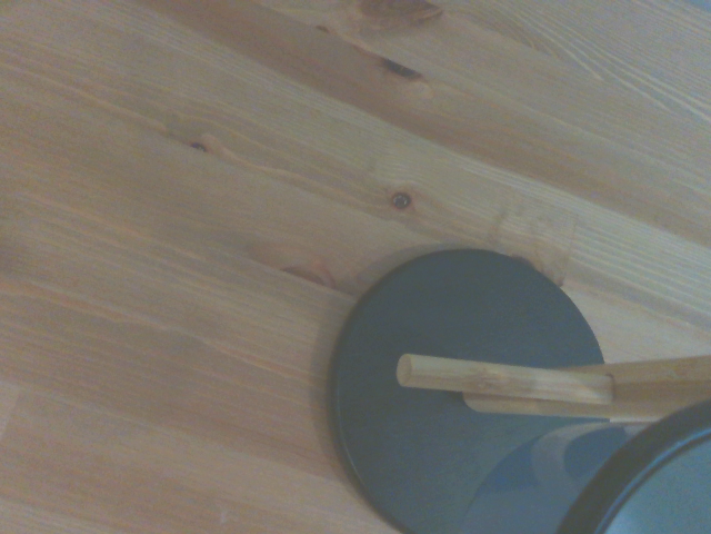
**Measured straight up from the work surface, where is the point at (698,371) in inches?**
~7.0 in

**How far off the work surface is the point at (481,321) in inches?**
~0.6 in

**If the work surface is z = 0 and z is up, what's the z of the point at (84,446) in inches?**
~0.0 in

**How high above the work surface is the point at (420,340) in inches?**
~0.6 in

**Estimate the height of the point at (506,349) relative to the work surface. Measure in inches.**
~0.6 in

